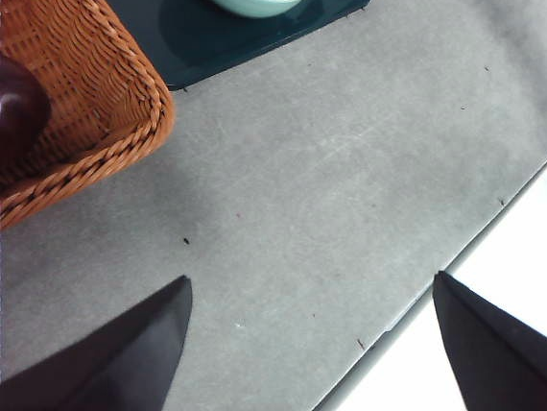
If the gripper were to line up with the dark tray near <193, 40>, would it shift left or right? Left, as far as I can tell.
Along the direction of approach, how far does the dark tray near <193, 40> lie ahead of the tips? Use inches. Something like 10.9 in.
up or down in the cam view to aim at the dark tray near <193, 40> I'd say up.
